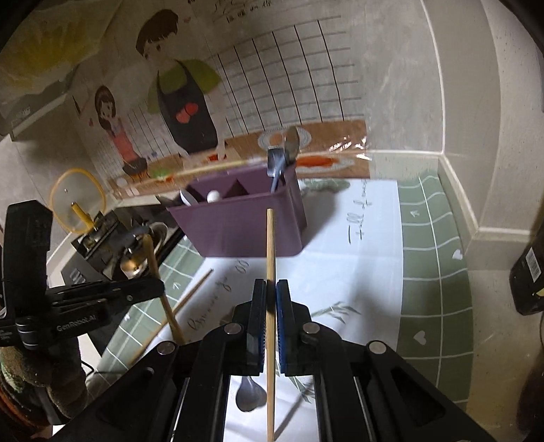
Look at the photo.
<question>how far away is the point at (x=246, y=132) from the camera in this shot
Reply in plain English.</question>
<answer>Somewhere near 43.7 cm.</answer>
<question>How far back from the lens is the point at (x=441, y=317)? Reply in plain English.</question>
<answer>15.5 cm.</answer>
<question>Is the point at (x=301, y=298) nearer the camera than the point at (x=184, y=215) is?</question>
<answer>yes</answer>
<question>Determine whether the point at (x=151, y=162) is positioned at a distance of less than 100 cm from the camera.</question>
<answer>yes</answer>
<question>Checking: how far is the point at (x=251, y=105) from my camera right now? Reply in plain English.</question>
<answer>It's 38.9 cm away.</answer>
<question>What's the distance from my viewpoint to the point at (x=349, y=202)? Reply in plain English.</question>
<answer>Roughly 34.9 cm.</answer>
